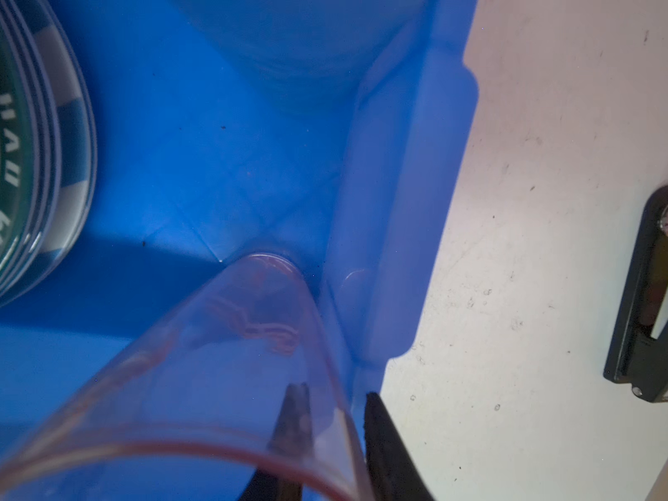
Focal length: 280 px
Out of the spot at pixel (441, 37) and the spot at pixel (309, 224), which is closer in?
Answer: the spot at pixel (441, 37)
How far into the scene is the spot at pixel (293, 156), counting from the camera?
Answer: 6.6 inches
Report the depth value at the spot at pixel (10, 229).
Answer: 4.8 inches
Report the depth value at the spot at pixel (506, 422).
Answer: 9.5 inches
